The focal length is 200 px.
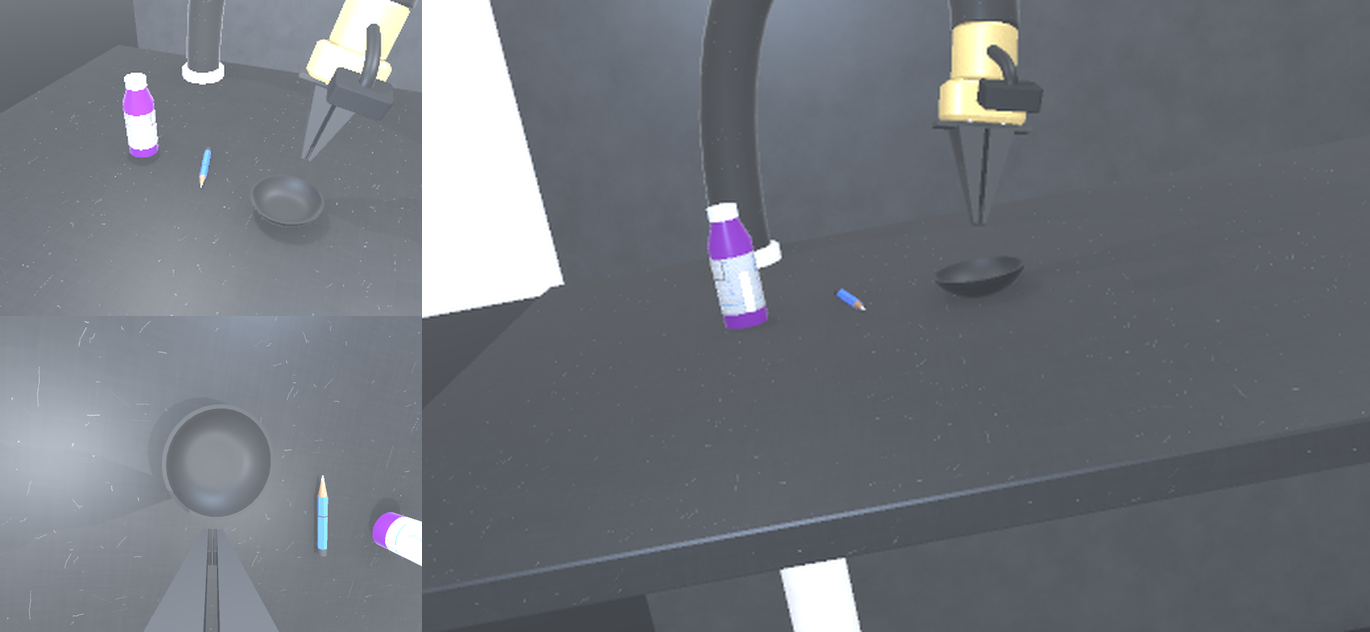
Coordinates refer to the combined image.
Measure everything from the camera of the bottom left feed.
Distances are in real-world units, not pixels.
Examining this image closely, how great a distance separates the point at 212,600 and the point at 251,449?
0.161 metres

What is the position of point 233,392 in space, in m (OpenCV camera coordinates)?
(0.020, -0.071, 0.173)

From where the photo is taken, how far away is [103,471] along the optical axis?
158mm

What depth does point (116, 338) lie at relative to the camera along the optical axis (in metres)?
0.144

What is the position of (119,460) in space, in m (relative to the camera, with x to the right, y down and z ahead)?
(-0.074, -0.011, 0.160)

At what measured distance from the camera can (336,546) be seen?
0.236 metres

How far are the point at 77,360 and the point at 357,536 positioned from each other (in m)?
0.333

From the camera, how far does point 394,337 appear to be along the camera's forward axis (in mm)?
204

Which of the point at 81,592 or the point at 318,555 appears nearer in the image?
the point at 81,592

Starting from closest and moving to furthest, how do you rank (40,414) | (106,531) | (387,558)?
(40,414) < (106,531) < (387,558)

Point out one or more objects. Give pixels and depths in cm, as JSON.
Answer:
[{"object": "pencil", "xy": [322, 520], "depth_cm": 21.3}]

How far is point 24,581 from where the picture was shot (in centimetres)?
15.8

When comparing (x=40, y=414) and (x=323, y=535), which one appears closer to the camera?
(x=40, y=414)

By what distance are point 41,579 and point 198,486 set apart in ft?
0.487

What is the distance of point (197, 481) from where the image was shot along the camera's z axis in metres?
0.175

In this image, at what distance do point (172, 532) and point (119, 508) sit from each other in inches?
2.02

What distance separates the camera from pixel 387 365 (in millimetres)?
208

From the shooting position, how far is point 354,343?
0.637ft
